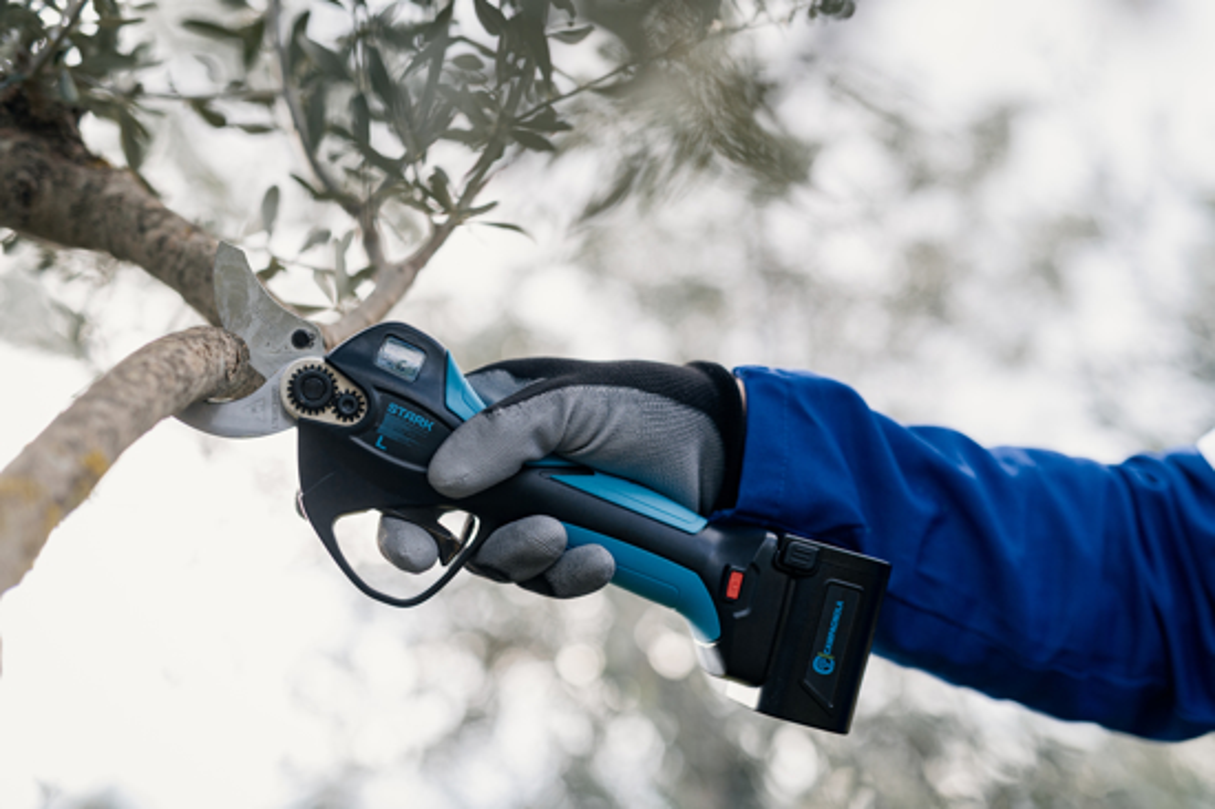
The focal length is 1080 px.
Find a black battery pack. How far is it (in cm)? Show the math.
Location: (822, 633)
Opposite edges: (805, 723), (838, 549)
Size in pixels = sqrt((838 - 805)**2 + (723 - 549)**2) = 177 px
Real size ~ 7.4 cm
Depth = focal length * real size / size in pixels = 1080 * 7.4 / 177 = 45.2 cm
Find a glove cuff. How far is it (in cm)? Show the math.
Location: (727, 427)
Opposite edges: (716, 363), (732, 507)
Size in pixels = sqrt((732 - 716)**2 + (507 - 363)**2) = 145 px
Real size ~ 6.2 cm
Depth = focal length * real size / size in pixels = 1080 * 6.2 / 145 = 46.2 cm
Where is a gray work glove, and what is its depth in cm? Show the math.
Location: (590, 434)
Opposite edges: (383, 536), (741, 394)
Size in pixels = sqrt((741 - 383)**2 + (536 - 394)**2) = 385 px
Real size ~ 15.4 cm
Depth = focal length * real size / size in pixels = 1080 * 15.4 / 385 = 43.2 cm
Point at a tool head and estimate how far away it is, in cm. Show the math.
Location: (263, 345)
Opposite edges: (244, 255), (252, 436)
Size in pixels = sqrt((252 - 244)**2 + (436 - 255)**2) = 181 px
Real size ~ 6.2 cm
Depth = focal length * real size / size in pixels = 1080 * 6.2 / 181 = 37.0 cm
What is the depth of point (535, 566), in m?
0.41
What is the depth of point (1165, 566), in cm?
49.1
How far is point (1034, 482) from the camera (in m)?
0.50
